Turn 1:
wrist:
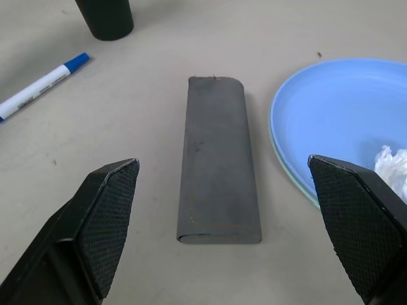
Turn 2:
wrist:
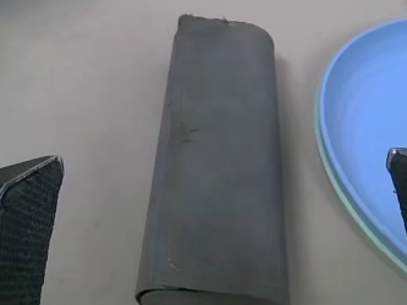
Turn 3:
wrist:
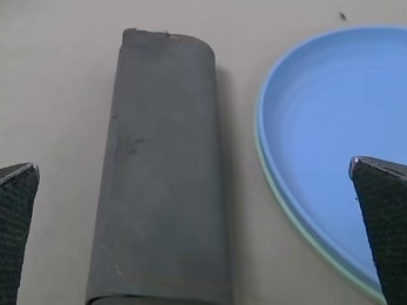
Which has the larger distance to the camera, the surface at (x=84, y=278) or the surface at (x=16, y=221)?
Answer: The surface at (x=84, y=278)
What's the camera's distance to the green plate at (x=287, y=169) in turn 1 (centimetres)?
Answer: 20.6 cm
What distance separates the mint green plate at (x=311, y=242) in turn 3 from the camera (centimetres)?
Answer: 22.0 cm
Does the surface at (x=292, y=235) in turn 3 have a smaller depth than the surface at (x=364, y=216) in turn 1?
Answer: No
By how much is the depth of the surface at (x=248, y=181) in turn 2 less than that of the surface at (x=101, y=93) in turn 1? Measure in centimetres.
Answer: 7.7 cm
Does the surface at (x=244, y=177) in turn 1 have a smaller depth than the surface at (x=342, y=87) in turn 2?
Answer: Yes
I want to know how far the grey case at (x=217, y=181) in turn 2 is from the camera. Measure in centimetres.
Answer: 21.9 cm
